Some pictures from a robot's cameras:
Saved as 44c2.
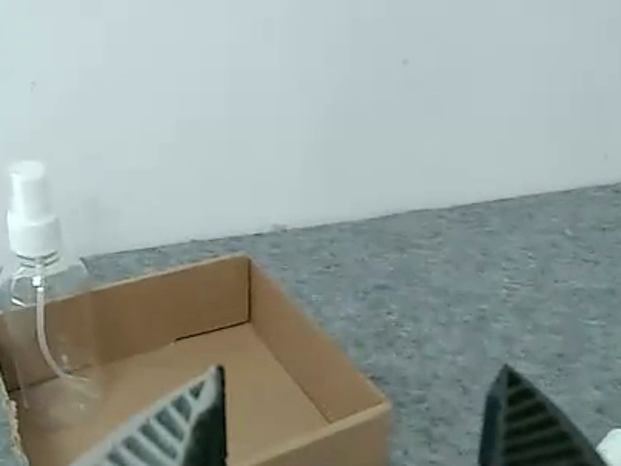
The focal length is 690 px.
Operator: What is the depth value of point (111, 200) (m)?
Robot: 0.635 meters.
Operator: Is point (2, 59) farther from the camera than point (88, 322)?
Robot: Yes.
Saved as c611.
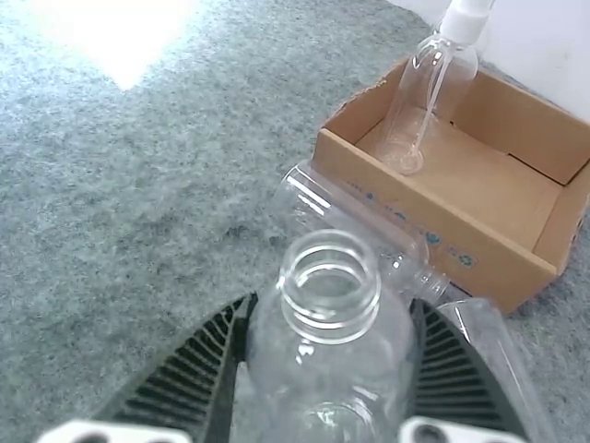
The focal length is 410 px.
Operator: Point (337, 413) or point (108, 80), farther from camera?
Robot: Point (108, 80).
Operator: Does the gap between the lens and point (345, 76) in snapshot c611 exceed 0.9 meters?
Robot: No.
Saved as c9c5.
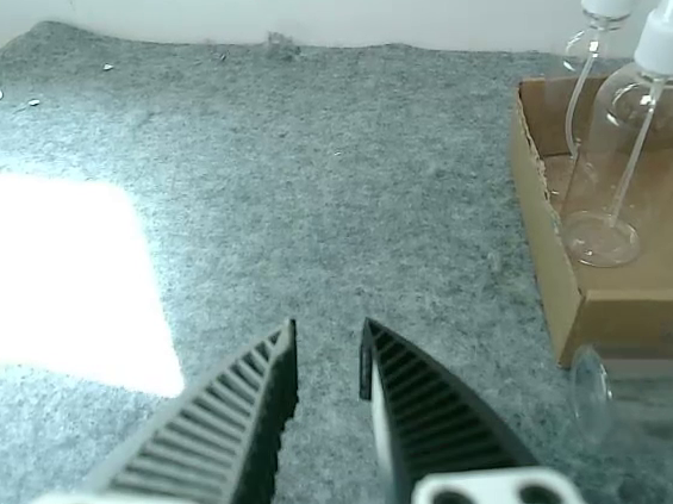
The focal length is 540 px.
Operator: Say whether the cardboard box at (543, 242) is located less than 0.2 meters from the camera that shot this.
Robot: No.
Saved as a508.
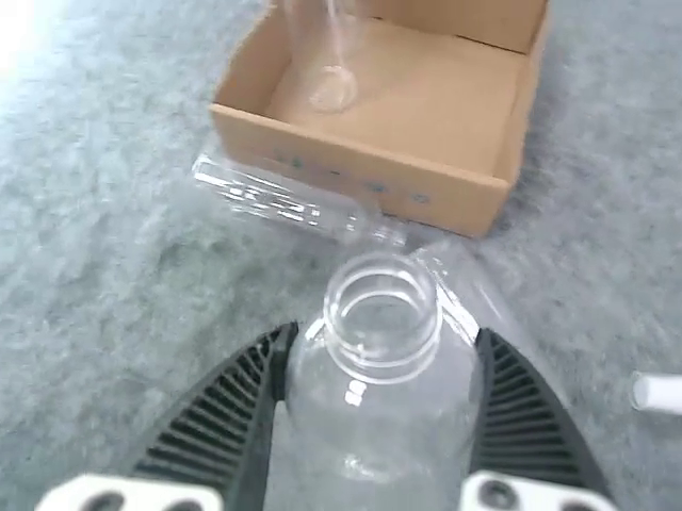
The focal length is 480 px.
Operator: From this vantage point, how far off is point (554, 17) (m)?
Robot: 0.382 meters.
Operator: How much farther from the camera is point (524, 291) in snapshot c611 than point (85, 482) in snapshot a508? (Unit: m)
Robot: 0.163 meters.
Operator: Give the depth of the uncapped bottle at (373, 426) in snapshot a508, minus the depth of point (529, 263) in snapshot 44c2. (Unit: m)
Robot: -0.542 meters.
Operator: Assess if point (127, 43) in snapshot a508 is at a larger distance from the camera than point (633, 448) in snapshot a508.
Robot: Yes.
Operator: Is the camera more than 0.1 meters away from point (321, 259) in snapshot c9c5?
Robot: Yes.
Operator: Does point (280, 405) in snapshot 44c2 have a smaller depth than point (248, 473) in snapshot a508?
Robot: No.
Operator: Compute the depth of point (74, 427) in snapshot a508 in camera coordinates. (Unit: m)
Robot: 0.235 meters.
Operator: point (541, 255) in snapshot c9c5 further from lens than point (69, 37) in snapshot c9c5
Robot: No.
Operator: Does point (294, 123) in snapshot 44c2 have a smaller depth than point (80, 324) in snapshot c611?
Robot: No.
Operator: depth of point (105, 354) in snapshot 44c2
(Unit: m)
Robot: 0.501 meters.
